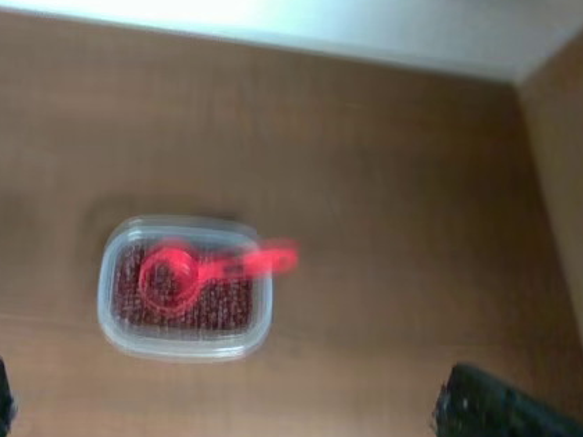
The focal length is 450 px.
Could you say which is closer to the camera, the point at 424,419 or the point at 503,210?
the point at 424,419

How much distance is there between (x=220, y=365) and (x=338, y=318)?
5.70 inches

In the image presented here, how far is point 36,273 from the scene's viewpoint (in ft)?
1.430

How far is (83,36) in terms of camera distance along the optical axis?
0.549 metres

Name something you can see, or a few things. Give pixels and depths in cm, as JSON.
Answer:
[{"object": "bean tub", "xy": [186, 346], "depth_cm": 39.3}]

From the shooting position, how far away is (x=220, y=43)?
610 millimetres

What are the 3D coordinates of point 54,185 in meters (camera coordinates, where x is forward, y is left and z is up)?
(0.472, 0.264, 0.037)

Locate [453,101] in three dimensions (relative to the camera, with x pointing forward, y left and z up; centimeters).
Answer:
(69.9, -23.5, 17.2)

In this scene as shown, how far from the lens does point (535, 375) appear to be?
1.896 ft

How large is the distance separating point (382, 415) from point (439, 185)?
1.005 ft

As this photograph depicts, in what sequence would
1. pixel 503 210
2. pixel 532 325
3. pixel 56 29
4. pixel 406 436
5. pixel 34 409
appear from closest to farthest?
pixel 34 409
pixel 406 436
pixel 56 29
pixel 532 325
pixel 503 210

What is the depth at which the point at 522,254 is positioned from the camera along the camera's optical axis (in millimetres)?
637

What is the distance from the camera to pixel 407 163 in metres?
0.632

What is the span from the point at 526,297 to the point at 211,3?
0.553m

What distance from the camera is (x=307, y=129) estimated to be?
0.603 metres

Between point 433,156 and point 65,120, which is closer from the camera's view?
point 65,120

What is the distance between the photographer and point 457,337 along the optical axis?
563mm

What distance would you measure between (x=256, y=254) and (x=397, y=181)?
25.6cm
